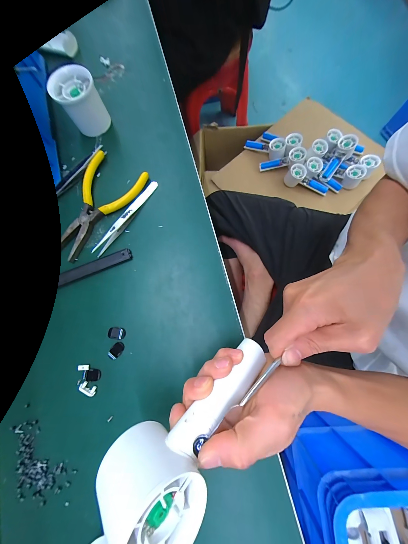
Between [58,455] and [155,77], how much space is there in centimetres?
51.7

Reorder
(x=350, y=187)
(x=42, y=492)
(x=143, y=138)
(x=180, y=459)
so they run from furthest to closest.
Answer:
1. (x=350, y=187)
2. (x=143, y=138)
3. (x=42, y=492)
4. (x=180, y=459)

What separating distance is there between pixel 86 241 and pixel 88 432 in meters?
0.221

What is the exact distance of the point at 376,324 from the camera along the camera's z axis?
0.143 m

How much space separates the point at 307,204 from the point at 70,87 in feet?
2.426

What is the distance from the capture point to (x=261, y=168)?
744 mm

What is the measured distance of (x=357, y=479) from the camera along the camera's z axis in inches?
11.71

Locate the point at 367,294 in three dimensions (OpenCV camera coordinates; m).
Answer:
(0.127, 0.017, 0.149)

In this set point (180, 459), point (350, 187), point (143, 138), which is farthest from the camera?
point (350, 187)

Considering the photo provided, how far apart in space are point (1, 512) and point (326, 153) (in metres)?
1.048

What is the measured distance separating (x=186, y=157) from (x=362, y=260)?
25.0 centimetres

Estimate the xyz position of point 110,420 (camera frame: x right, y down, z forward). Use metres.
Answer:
(-0.102, 0.162, 0.209)

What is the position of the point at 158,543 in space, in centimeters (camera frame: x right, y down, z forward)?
(-2.7, 16.2, 11.4)

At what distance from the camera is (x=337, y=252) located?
36.8cm

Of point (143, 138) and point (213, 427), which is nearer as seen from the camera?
point (213, 427)

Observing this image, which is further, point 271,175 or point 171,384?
point 271,175

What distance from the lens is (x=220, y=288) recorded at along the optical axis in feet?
0.773

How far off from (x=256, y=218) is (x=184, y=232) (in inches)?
12.21

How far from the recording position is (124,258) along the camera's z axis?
0.241m

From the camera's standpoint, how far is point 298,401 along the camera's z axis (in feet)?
0.476

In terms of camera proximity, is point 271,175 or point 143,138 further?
point 271,175

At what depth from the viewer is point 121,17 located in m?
0.335

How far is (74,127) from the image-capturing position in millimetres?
276
